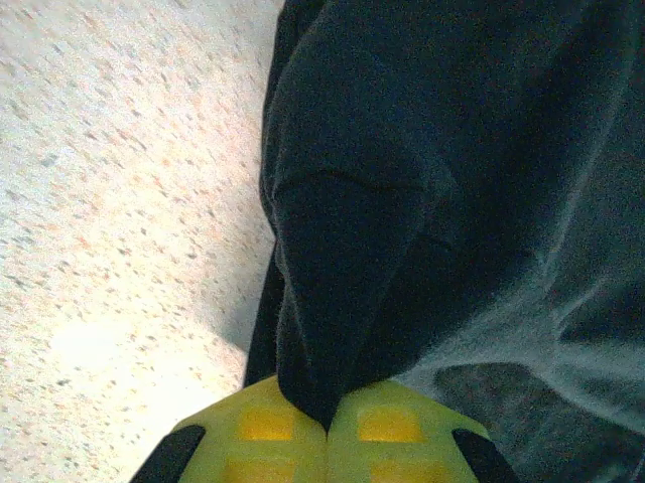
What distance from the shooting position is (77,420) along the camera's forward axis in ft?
0.706

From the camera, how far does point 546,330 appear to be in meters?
0.216

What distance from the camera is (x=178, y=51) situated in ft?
0.676

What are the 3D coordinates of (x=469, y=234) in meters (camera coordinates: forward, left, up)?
(0.204, -0.076, 0.003)

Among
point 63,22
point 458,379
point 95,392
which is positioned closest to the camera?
point 63,22

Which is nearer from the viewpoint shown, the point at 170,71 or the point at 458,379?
the point at 170,71

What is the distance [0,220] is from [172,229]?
0.085 m

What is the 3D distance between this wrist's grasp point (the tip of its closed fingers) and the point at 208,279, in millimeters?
144

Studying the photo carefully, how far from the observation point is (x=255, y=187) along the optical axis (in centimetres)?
22.0

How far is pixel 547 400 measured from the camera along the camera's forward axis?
0.857 ft

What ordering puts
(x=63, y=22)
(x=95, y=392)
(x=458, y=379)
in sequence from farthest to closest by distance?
(x=458, y=379), (x=95, y=392), (x=63, y=22)

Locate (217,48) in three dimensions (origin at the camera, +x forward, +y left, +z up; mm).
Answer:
(209, 57, 103)

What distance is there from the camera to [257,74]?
0.703 ft

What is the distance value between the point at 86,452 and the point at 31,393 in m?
0.044

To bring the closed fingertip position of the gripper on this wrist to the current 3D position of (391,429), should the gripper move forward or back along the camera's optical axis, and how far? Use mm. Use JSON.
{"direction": "back", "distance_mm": 22}

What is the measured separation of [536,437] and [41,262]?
323 millimetres

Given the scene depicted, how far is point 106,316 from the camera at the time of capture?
213mm

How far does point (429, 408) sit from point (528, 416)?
24.0 cm

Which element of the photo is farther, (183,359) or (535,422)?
(535,422)

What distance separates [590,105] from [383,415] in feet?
0.669

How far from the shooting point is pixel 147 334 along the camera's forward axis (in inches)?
8.57

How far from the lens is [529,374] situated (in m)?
0.251

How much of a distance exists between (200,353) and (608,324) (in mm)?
237

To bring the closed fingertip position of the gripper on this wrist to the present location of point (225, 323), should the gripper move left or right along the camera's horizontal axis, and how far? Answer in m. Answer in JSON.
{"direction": "left", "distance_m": 0.057}

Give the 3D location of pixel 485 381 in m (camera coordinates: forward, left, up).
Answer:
(0.248, -0.104, -0.090)

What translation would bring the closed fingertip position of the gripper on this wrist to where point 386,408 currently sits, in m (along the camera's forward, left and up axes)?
(-0.022, -0.010, 0.004)

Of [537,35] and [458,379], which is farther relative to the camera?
[458,379]
